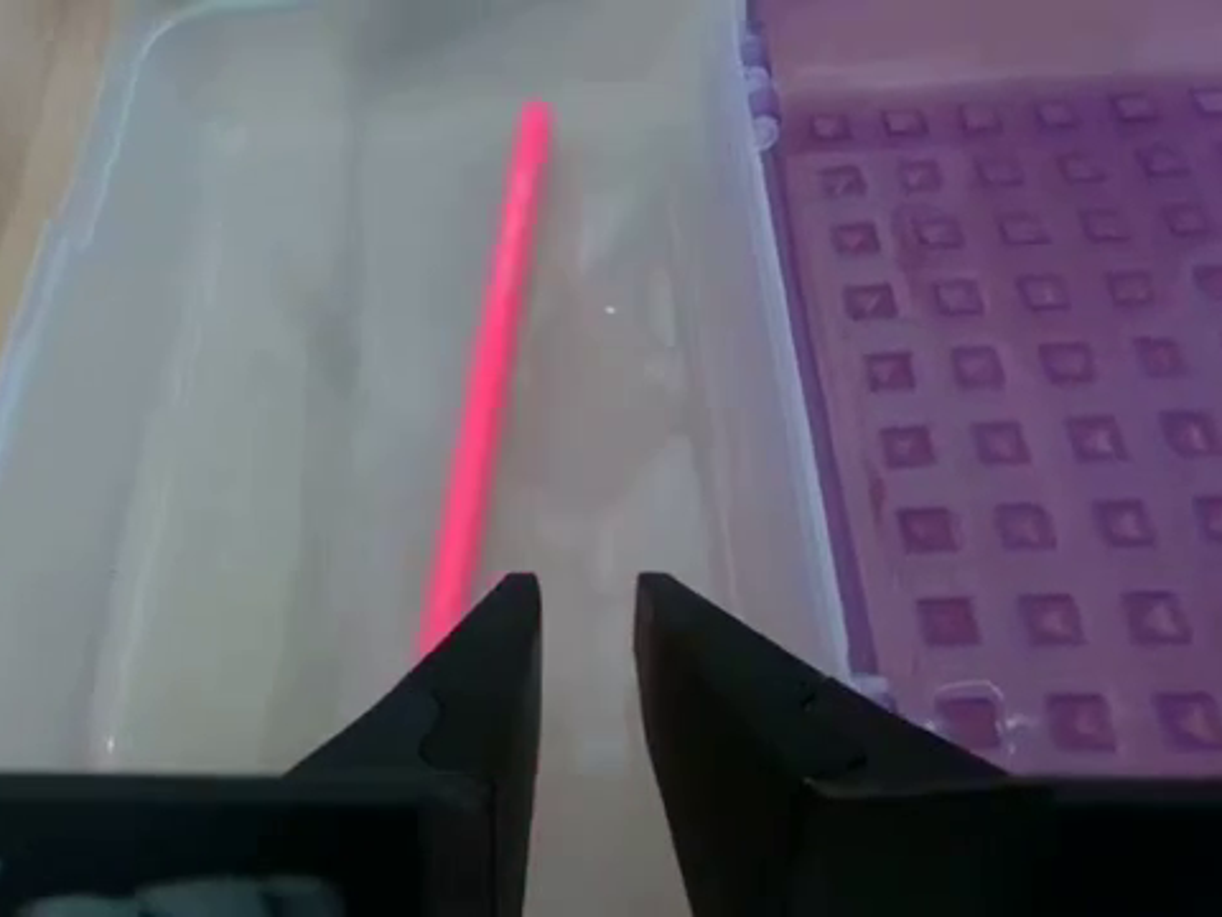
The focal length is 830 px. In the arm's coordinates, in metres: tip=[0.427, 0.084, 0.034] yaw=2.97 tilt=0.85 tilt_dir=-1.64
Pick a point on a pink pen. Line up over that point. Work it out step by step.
Pink pen: pixel (482, 383)
Spot straight below the gripper: (591, 674)
Offset right in the image ~ -0.019 m
Offset up in the image ~ 0.060 m
Image right, in the arm's axes = (cos(yaw), sin(yaw)) = (cos(2.97), sin(2.97)) = (-0.985, 0.171)
Image up, in the arm's axes = (-sin(yaw), cos(yaw)) = (-0.171, -0.985)
Move = offset right * image right + offset up * image up = -0.019 * (-0.985, 0.171) + 0.060 * (-0.171, -0.985) = (0.008, -0.062) m
Target = tip + move = (0.427, 0.084) + (0.008, -0.062) = (0.435, 0.022) m
Distance to move = sqrt(0.008**2 + (-0.062)**2) = 0.063 m
Already lined up (within 0.02 m)? 0.063 >= 0.02, so no
